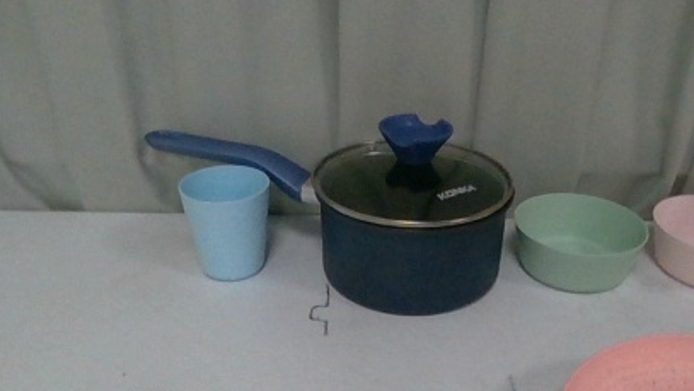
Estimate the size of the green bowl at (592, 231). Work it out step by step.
Physical size ≈ 11.3 cm
Opposite edges: (517, 243), (645, 243)
Apparent size = 645 − 517 = 128 px
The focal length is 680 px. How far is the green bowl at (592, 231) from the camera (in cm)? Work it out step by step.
Distance = focal length × physical size ÷ apparent size = 680 × 11.3 ÷ 128 = 60.0 cm
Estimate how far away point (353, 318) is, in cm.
55.9
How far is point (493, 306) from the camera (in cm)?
57.8
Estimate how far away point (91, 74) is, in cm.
59.5
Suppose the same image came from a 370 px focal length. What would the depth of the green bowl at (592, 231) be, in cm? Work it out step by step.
Distance = focal length × physical size ÷ apparent size = 370 × 11.3 ÷ 128 = 32.7 cm
